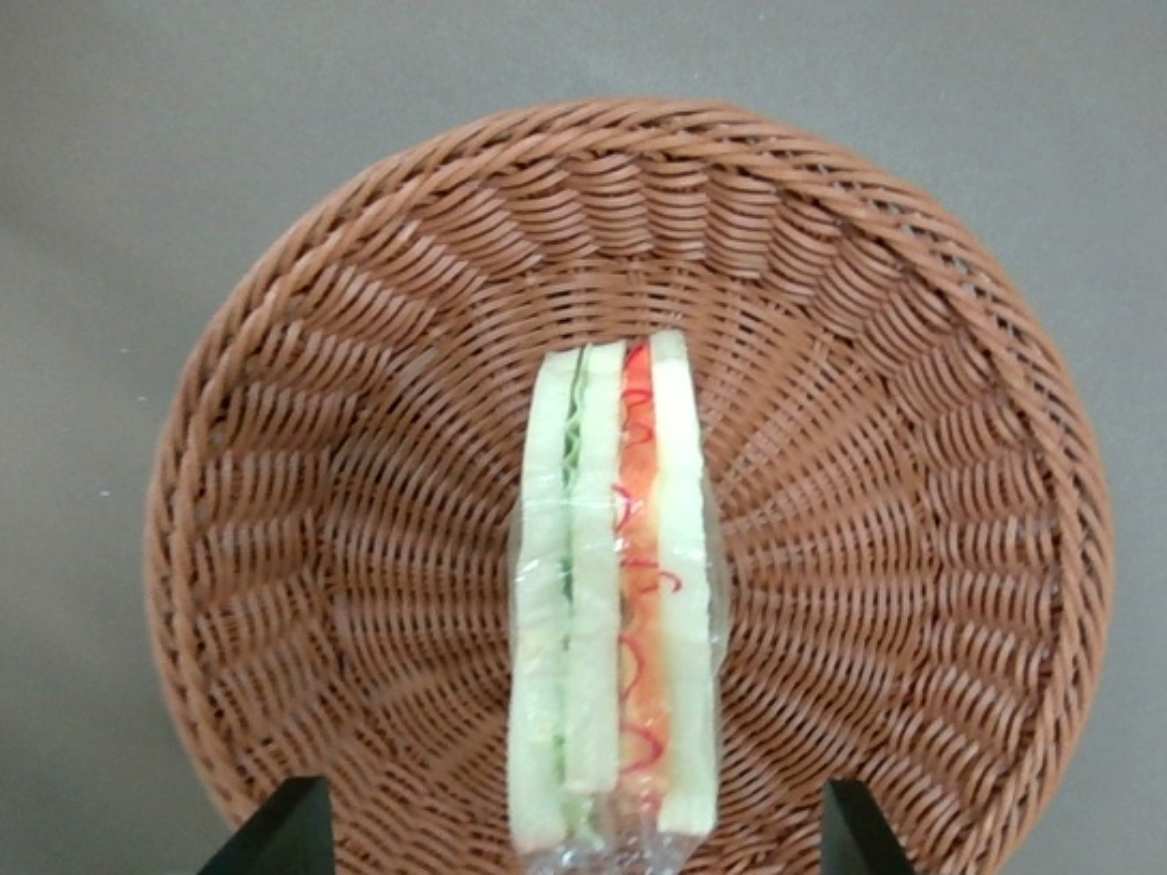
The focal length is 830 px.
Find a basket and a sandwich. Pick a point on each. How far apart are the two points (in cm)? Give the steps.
Basket: at (929, 537), depth ≈ 29.2 cm
Sandwich: at (612, 590), depth ≈ 20.8 cm
Difference across the image ≈ 10.9 cm
Depth difference = 29.2 - 20.8 = 8.4 cm
Total distance = √(difference across the image² + depth difference²) = √(10.9² + 8.4²) = 13.8 cm
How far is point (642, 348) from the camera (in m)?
0.252
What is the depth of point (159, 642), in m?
0.257
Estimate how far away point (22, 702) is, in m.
0.318
